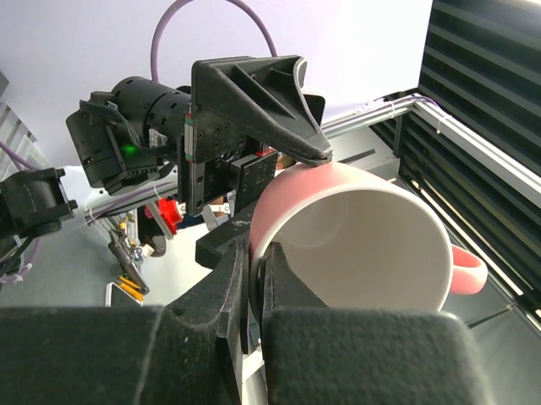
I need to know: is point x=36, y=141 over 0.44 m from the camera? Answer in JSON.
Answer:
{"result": true}
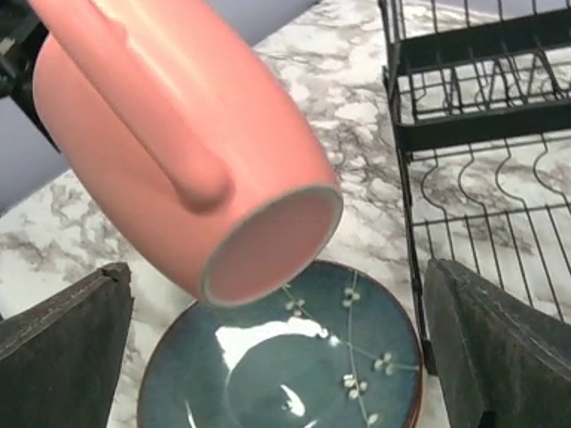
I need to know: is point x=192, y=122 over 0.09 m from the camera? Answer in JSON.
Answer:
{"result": true}
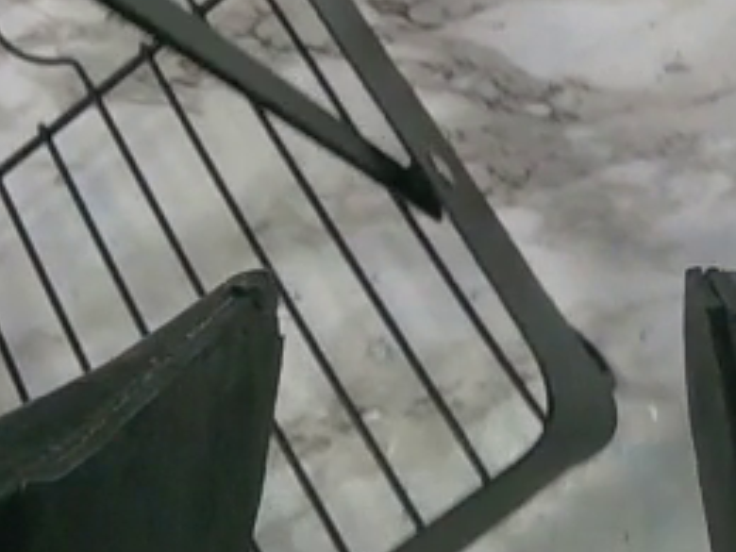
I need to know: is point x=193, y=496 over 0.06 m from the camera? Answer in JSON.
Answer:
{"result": true}
